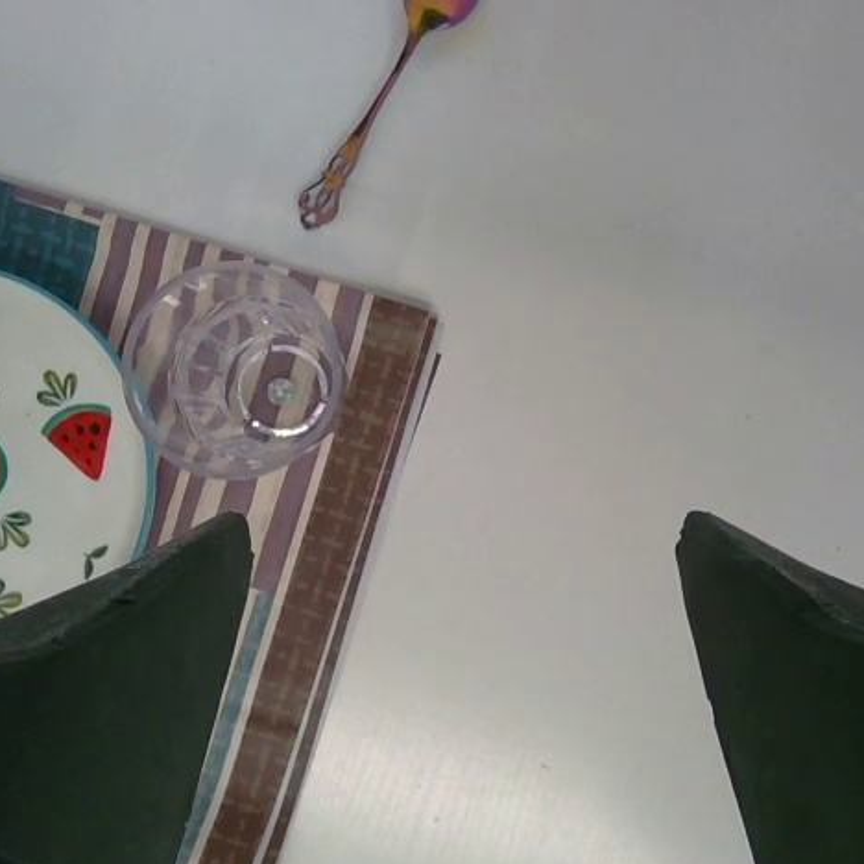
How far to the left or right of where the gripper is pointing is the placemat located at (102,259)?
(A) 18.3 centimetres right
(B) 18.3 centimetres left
B
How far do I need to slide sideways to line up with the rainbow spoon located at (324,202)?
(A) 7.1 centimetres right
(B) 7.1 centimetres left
B
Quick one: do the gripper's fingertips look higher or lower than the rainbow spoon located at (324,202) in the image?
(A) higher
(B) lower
B
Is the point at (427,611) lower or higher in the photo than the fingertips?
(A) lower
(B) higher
A
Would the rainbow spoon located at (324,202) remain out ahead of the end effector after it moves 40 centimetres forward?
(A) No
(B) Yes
A
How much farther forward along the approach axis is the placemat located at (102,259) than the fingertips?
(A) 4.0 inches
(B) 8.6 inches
B
